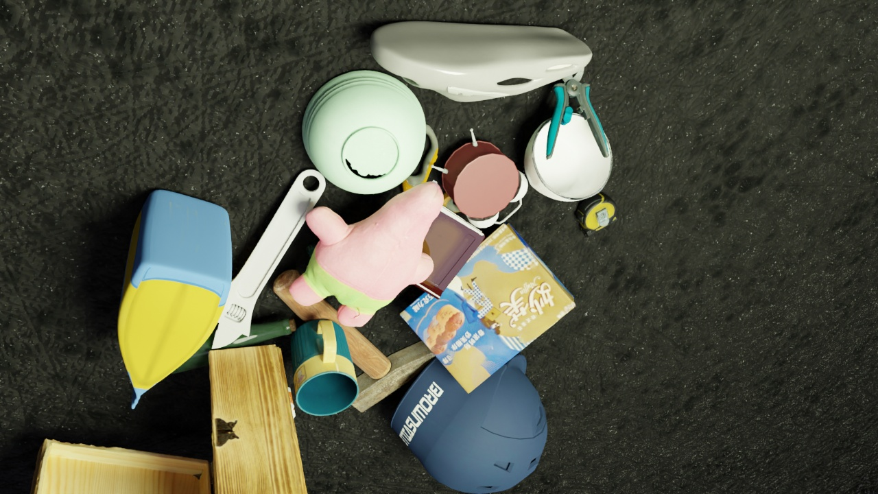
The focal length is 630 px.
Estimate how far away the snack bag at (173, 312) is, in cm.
73.4
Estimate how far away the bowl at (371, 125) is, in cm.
73.8
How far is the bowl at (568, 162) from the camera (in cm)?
83.9
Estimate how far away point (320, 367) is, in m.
0.810
